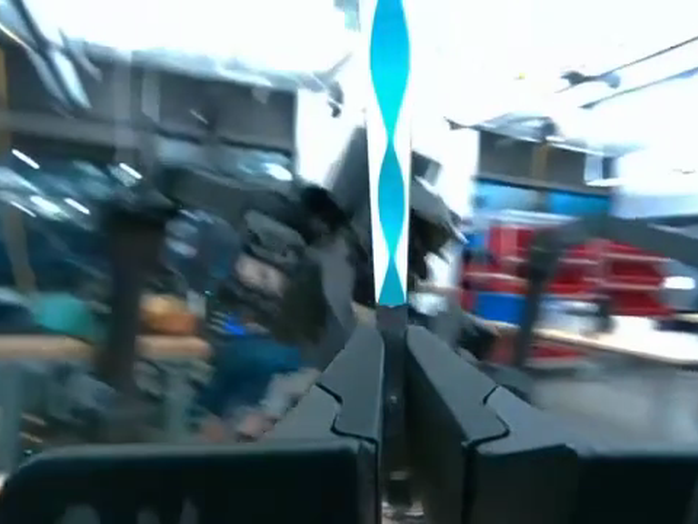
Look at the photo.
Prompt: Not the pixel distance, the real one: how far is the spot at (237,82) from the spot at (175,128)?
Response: 81.7 cm

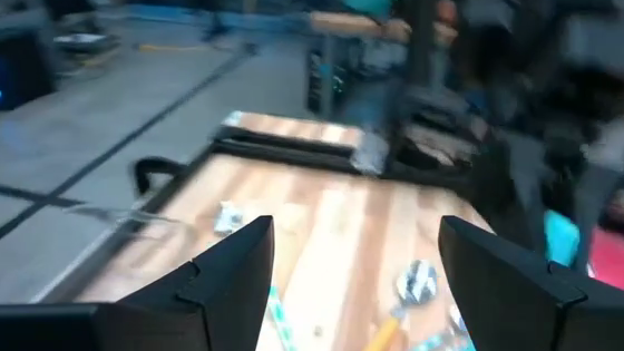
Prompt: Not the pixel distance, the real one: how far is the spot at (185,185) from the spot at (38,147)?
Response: 229.6 cm

